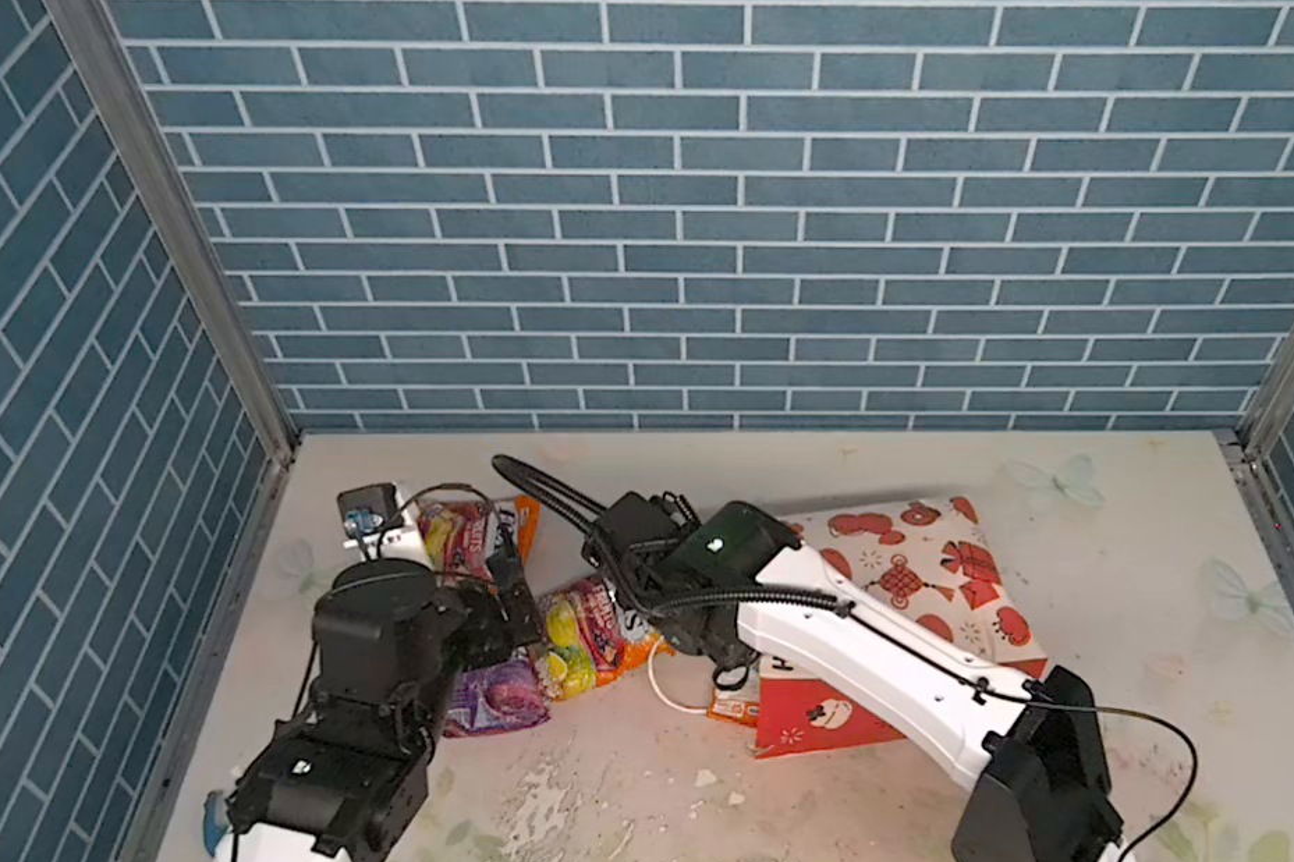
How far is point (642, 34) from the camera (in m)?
0.916
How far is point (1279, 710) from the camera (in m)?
1.021
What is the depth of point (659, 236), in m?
1.077
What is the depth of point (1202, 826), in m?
0.931
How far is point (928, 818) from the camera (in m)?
0.936
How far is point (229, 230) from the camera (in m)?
1.075
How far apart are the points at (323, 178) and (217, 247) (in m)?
0.157
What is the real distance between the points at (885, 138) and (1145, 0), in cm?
24.8
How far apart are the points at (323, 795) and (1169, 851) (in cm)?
73.0
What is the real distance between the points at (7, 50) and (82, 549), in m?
0.409
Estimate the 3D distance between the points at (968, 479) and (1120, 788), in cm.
41.1
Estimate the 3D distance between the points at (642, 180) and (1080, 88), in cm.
42.4
